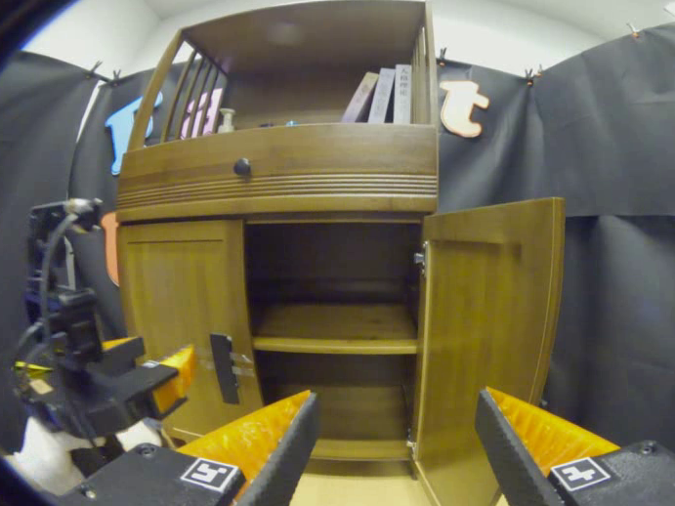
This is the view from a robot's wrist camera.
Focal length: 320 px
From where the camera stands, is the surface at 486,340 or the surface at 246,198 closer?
surface at 486,340
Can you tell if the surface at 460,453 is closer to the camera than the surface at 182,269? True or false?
True.
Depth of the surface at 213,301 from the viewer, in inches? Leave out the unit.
18.5
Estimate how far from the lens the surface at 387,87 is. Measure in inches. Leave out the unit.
25.4
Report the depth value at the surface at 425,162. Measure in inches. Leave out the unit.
16.5
